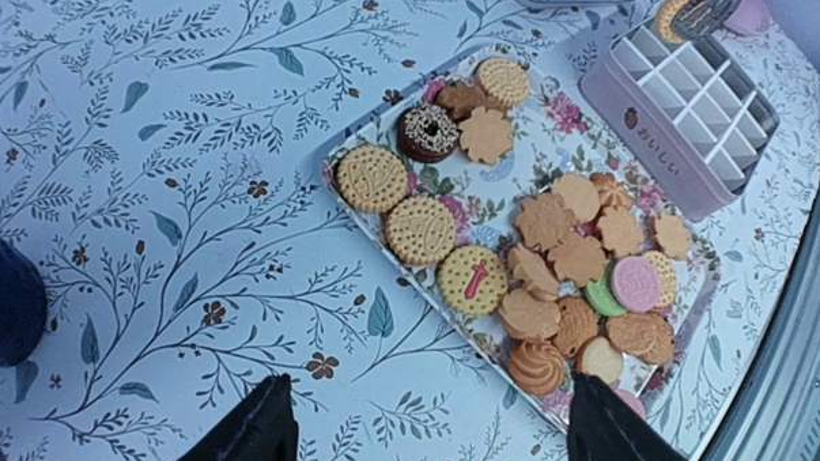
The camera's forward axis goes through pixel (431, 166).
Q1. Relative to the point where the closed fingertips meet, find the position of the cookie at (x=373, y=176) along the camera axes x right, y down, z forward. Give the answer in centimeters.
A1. [-4.0, -4.5, 22.0]

